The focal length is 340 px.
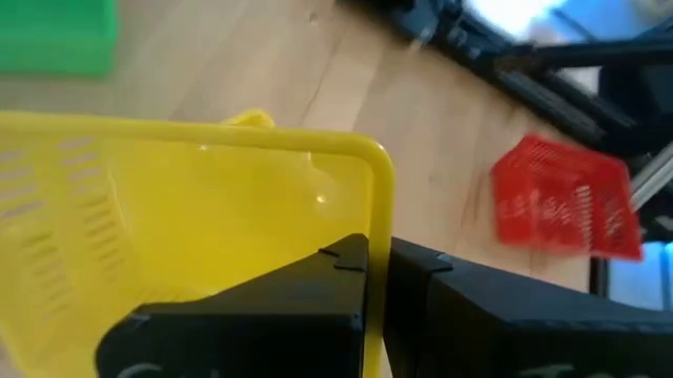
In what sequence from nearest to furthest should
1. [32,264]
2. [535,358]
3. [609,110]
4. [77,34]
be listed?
[535,358] → [32,264] → [77,34] → [609,110]

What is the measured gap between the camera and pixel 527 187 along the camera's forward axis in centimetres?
33.1

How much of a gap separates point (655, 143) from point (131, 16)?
1.929 ft

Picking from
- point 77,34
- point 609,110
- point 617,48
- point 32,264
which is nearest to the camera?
point 32,264

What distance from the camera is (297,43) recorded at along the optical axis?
343 mm

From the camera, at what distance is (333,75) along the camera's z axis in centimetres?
34.8

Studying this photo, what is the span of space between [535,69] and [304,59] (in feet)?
0.87

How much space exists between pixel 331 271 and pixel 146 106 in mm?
270

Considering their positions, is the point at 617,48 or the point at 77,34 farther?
the point at 617,48

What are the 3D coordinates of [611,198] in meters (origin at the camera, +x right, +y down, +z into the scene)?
(0.314, 0.007, 0.388)

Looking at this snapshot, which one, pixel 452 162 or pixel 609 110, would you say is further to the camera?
pixel 609 110

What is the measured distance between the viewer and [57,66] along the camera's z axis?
244 mm

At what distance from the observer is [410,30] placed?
0.38m

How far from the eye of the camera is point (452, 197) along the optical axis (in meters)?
0.36

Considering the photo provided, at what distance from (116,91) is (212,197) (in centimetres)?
17.1

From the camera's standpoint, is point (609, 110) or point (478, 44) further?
point (609, 110)

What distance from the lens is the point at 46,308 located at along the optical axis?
0.15 metres

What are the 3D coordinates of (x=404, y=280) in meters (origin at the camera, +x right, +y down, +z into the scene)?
(0.014, 0.020, 0.076)

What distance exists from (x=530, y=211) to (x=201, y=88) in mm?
322

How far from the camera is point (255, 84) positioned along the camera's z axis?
1.022 feet

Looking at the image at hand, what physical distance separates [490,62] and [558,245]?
22.6cm

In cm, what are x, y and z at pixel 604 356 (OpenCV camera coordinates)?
(3.1, 1.9, 3.9)

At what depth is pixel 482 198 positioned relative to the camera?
376 mm
